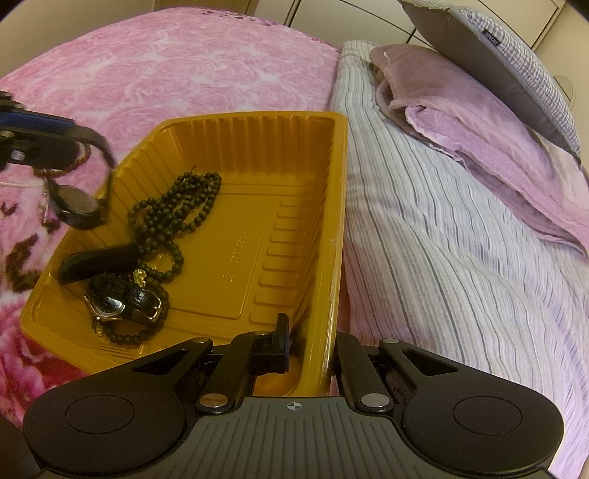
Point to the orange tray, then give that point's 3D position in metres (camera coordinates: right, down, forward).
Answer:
(258,122), at (-0.036, -0.134, 0.254)

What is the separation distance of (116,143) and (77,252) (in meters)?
0.207

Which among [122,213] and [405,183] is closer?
[122,213]

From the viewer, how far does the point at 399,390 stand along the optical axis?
6.3 cm

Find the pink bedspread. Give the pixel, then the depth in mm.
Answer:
[206, 66], 493 mm

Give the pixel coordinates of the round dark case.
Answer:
(76,202)

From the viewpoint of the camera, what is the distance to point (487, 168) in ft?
1.185

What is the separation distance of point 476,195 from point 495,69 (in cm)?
24.8

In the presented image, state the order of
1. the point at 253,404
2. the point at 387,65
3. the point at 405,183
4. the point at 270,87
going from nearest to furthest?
the point at 253,404
the point at 405,183
the point at 387,65
the point at 270,87

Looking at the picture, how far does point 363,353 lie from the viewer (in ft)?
0.270

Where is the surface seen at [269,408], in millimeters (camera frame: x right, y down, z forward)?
(-5, 32, 51)

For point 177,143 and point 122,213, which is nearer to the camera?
point 122,213

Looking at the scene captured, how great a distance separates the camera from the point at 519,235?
0.259 m

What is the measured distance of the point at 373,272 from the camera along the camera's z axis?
0.682ft

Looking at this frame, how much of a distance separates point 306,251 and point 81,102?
456 mm

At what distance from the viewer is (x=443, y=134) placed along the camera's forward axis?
1.064ft

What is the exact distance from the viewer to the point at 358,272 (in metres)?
0.221

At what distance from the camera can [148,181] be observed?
24.7 centimetres

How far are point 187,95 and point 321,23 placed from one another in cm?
188.9

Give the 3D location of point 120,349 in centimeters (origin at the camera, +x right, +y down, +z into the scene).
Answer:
(-12.9, 7.0, 16.7)
